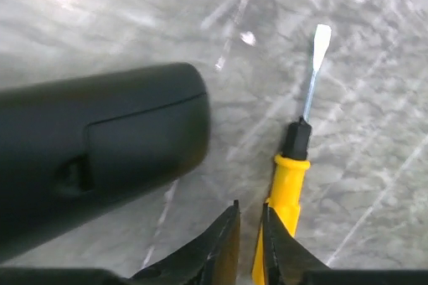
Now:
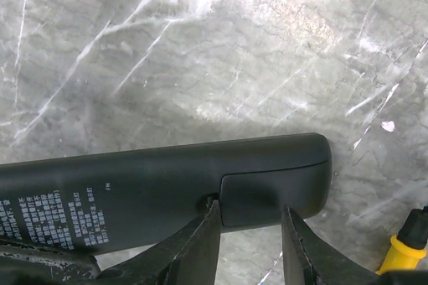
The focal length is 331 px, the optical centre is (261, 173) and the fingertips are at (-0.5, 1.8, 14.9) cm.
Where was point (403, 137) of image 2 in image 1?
[264, 49]
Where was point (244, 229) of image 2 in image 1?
[127, 200]
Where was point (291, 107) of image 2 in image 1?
[131, 24]
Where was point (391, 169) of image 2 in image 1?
[259, 87]
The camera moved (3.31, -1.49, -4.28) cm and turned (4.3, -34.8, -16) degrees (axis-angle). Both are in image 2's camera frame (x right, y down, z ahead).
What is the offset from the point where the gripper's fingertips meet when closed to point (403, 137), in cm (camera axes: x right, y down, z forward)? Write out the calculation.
Match in image 1: (264, 49)
Lens distortion: small
Without the rotation = (264, 49) rotated by (-4.3, 34.8, 16) degrees = (533, 89)
Shift in x = 533 − 403 = 130 px
Pixels from centre = 533 − 261 = 272 px
Depth = (focal length × move right − pixels from centre × move ahead) ÷ shift = (331 × 3.31 − 272 × (-4.28)) ÷ 130 = (1095.61 − (-1164.16)) ÷ 130 = 2259.77 ÷ 130 = 17.4 cm
Right of the camera = (x − centre x) × depth ÷ focal length = (403 − 261) × 17.4 ÷ 331 = 7.5 cm
Down from the camera = (y − centre y) × depth ÷ focal length = (137 − 173) × 17.4 ÷ 331 = -1.9 cm
From the fingertips = (right, down, depth) − fingertips = (7.5, -1.9, 17.4) − (-0.5, 1.8, 14.9) = (8.0, -3.7, 2.5) cm
Is that point where the fingertips would close? no
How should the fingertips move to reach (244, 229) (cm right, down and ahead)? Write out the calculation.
Match in image 1: (127, 200)
Lens distortion: small
Without the rotation = (127, 200) rotated by (-4.3, 34.8, 16) degrees = (328, 215)
Shift in x = 328 − 244 = 84 px
Pixels from centre = 328 − 261 = 67 px
Depth = (focal length × move right − pixels from centre × move ahead) ÷ shift = (331 × 3.31 − 67 × (-4.28)) ÷ 84 = (1095.61 − (-286.76)) ÷ 84 = 1382.37 ÷ 84 = 16.5 cm
Right of the camera = (x − centre x) × depth ÷ focal length = (244 − 261) × 16.5 ÷ 331 = -0.8 cm
Down from the camera = (y − centre y) × depth ÷ focal length = (229 − 173) × 16.5 ÷ 331 = 2.8 cm
From the fingertips = (right, down, depth) − fingertips = (-0.8, 2.8, 16.5) − (-0.5, 1.8, 14.9) = (-0.3, 1.0, 1.6) cm
Is that point where the fingertips would close? no
